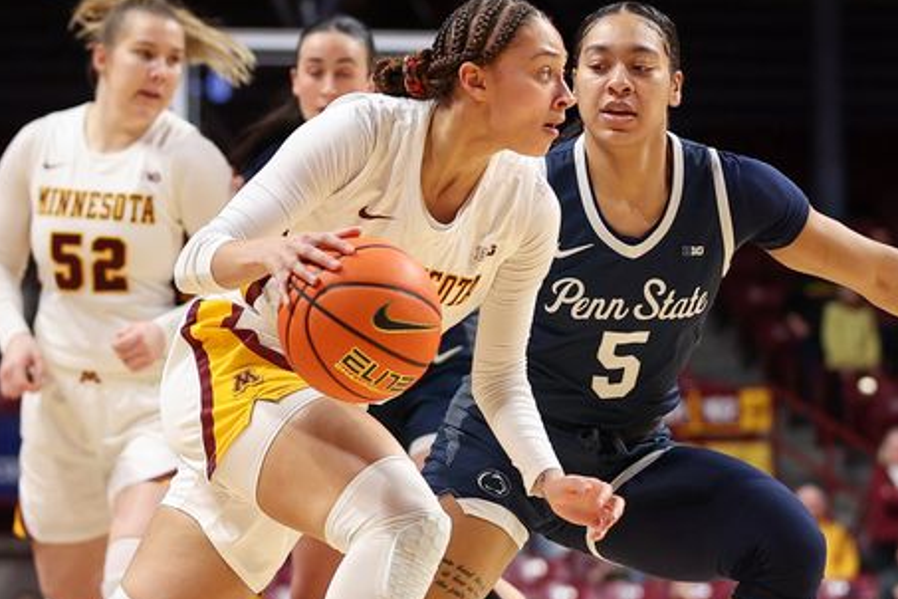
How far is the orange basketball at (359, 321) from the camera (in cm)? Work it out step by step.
Edge pixels: (359, 236), (359, 404)
True span: about 30.8 cm
Span in the image = 404 - 236 = 168 px
Focal length: about 2370 px
Distance from the camera = focal length * true span / span in the image = 2370 * 30.8 / 168 = 434.5 cm
